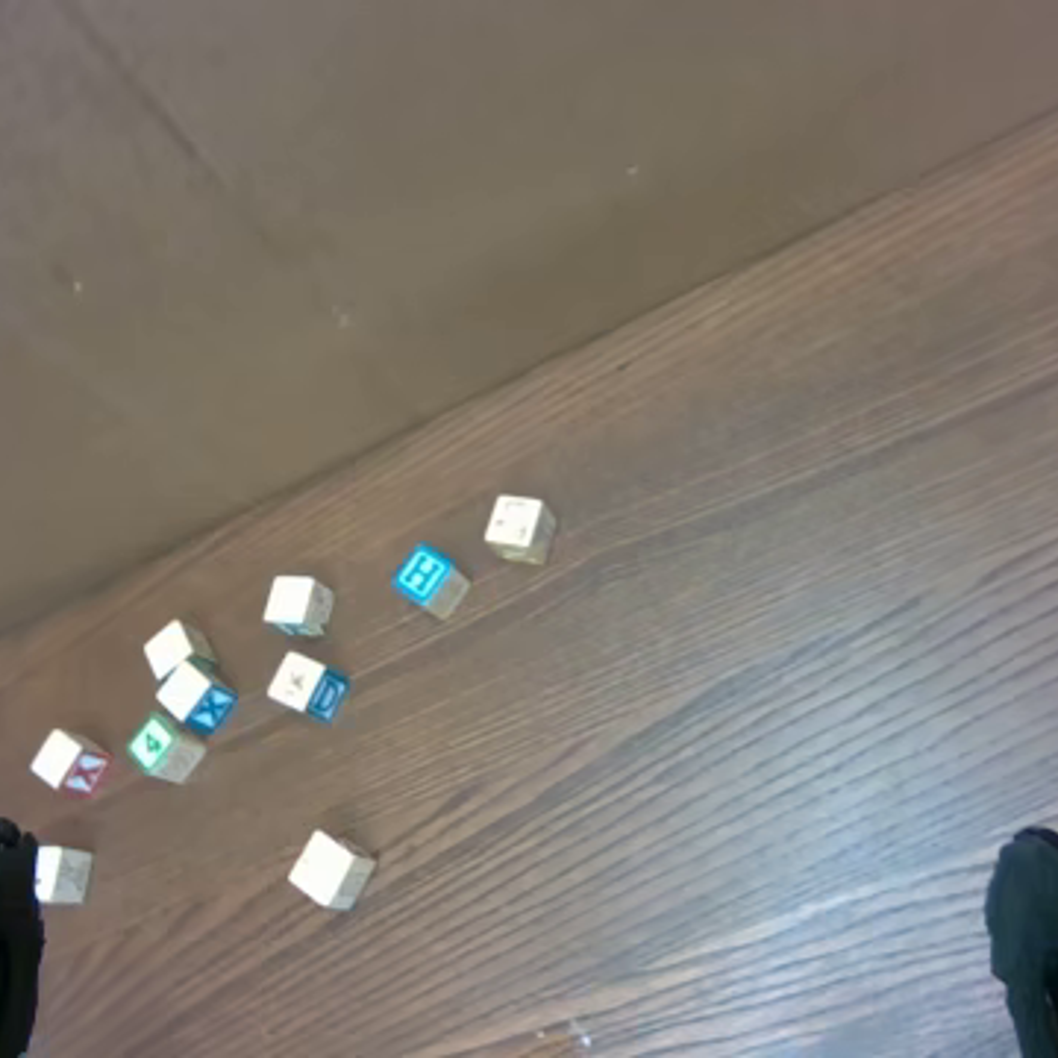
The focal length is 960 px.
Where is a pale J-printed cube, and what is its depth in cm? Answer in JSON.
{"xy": [330, 871], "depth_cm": 52.1}
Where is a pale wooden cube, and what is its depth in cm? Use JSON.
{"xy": [521, 527], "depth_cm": 56.7}
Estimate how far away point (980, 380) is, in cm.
53.9
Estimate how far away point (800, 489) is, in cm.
54.9
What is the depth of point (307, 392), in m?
0.62
